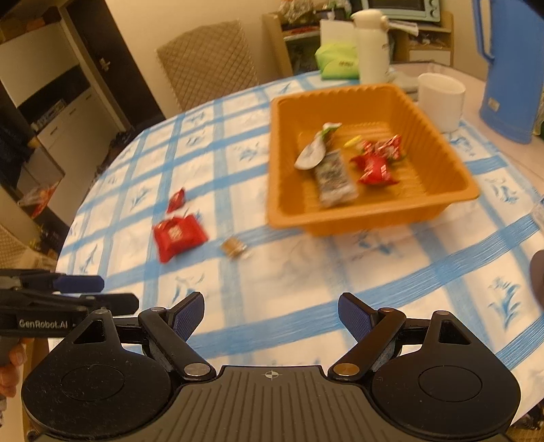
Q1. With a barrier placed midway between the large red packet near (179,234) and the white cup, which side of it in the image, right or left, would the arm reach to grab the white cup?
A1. Right

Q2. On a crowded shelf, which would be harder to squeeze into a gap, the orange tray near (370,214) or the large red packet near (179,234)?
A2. The orange tray

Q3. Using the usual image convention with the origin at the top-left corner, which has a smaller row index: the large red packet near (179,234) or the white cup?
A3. The white cup

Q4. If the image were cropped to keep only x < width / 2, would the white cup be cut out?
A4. Yes

